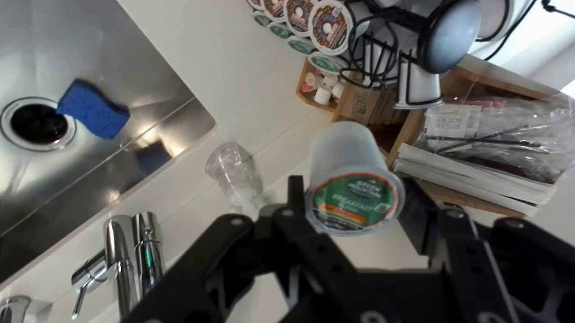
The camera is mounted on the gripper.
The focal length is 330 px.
how far away is the green lid at (355, 202) from the camera in this shot
(Unit: inches)
Answer: 5.8
To grasp the green lid at (355, 202), what opening width is needed in inches?
Answer: 1.5
